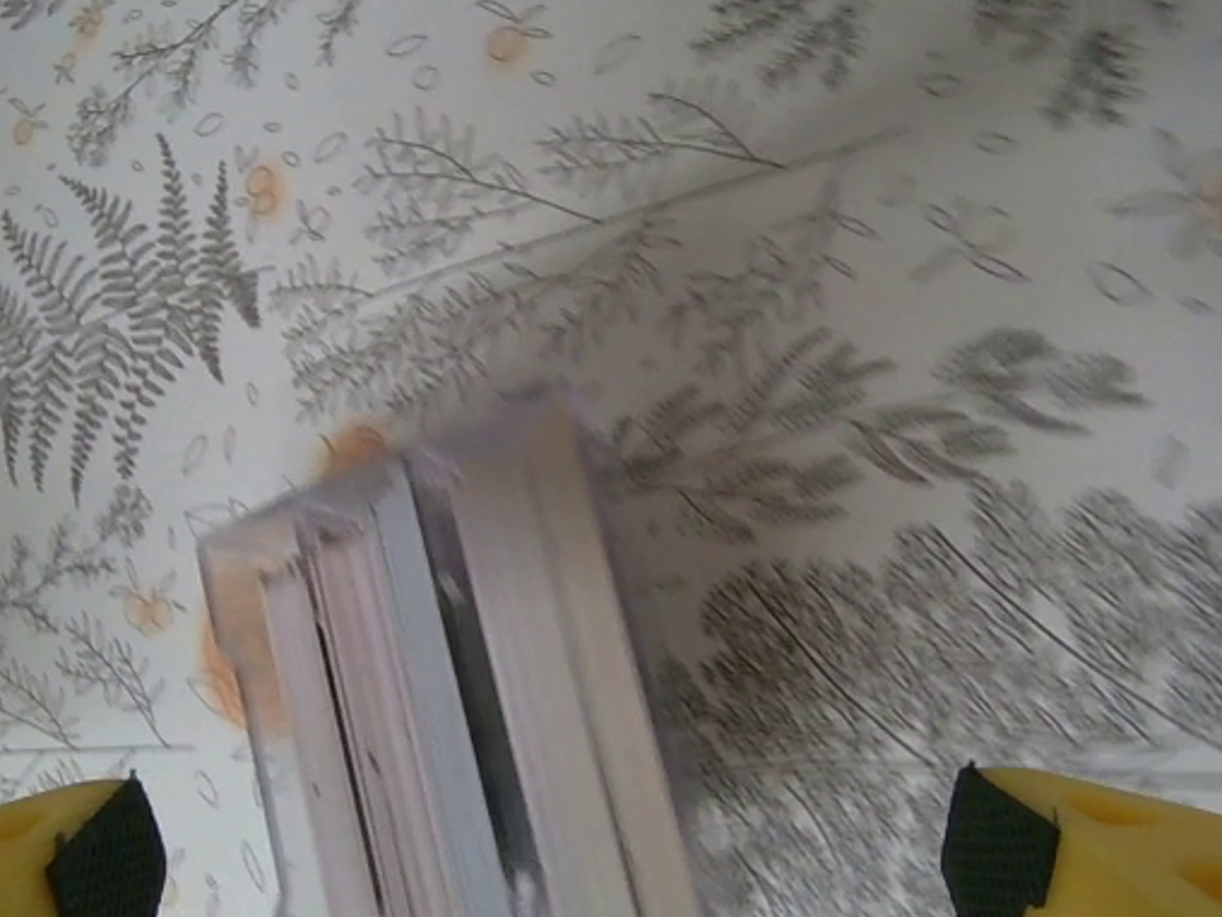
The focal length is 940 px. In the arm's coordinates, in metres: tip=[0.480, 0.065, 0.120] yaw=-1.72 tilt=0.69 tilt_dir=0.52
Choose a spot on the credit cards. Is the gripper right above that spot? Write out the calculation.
Credit cards: at (489, 703)
Spot straight below the gripper: (651, 759)
Offset right in the image ≈ -0.030 m
Offset up in the image ≈ 0.004 m
Image right, in the arm's axes = (cos(yaw), sin(yaw)) = (cos(-1.72), sin(-1.72)) = (-0.149, -0.989)
Image up, in the arm's axes = (-sin(yaw), cos(yaw)) = (0.989, -0.149)
Move = offset right × image right + offset up × image up = -0.030 × (-0.149, -0.989) + 0.004 × (0.989, -0.149) = (0.008, 0.029) m
New position = tip + move = (0.480, 0.065) + (0.008, 0.029) = (0.488, 0.094) m
Length of the move = √(0.008² + 0.029²) = 0.030 m
Lined up (within 0.02 m)? 0.030 ≥ 0.02, so no
